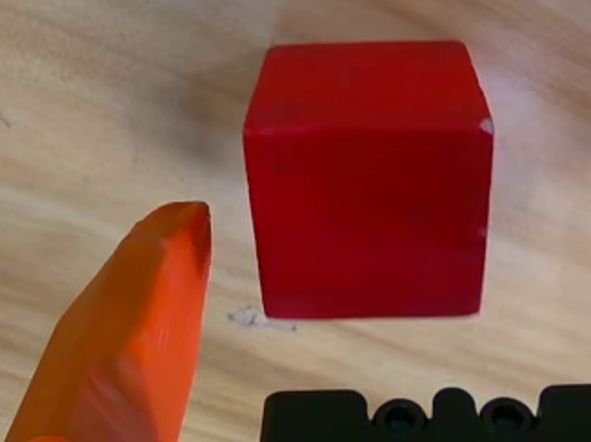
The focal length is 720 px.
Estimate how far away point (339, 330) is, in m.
0.188
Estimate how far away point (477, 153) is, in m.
0.114
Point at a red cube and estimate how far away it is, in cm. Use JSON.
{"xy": [368, 137], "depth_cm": 11.3}
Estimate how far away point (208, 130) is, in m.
0.158
